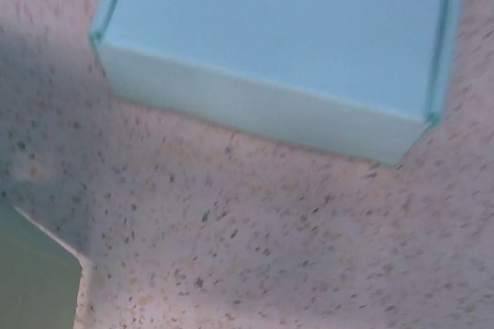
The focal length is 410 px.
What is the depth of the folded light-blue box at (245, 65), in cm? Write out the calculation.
True size ≈ 15.4 cm
Opposite edges: (102, 65), (450, 65)
Size in the image = 450 − 102 = 348 px
Depth = focal length × true size / size in the image = 410 × 15.4 / 348 = 18.1 cm
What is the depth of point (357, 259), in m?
0.20
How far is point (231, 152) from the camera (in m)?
0.21
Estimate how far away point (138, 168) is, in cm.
20.2
